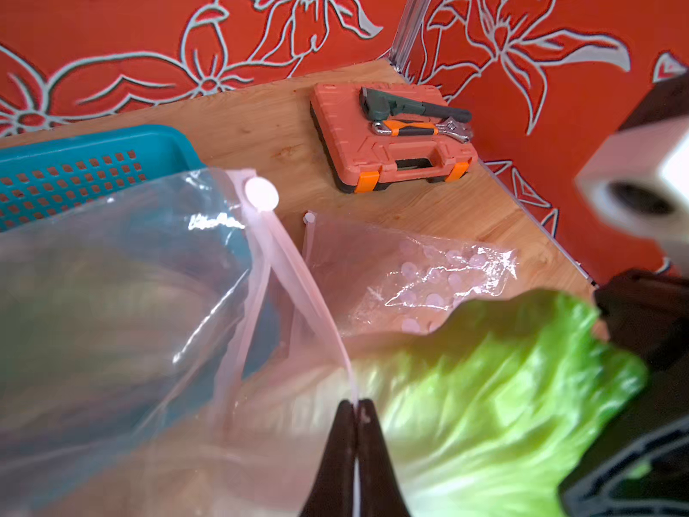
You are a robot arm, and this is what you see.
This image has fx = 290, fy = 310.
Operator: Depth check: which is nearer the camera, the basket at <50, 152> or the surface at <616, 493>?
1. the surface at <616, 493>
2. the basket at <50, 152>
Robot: 1.
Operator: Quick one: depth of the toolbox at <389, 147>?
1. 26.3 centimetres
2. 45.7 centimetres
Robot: 2.
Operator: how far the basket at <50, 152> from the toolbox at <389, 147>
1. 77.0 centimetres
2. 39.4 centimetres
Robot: 2.
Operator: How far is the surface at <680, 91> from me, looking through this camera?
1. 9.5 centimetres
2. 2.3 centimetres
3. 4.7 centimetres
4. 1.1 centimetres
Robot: 1.
